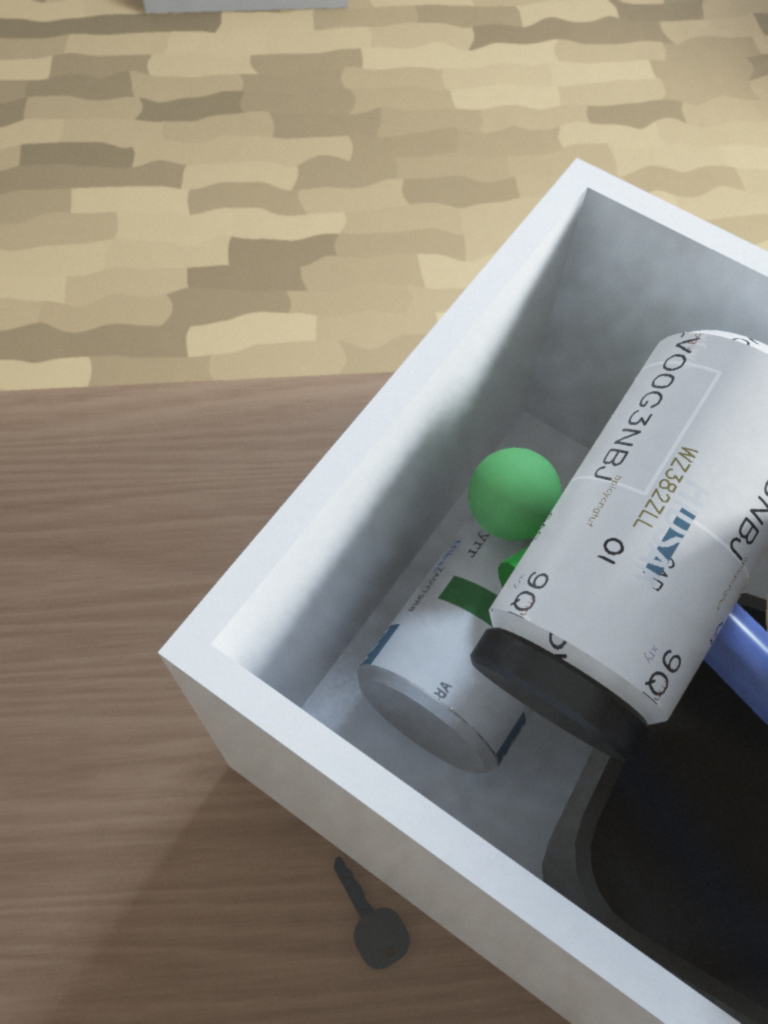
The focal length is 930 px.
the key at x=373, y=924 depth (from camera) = 406 mm
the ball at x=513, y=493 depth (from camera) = 380 mm
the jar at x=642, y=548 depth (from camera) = 310 mm
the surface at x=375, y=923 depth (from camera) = 407 mm
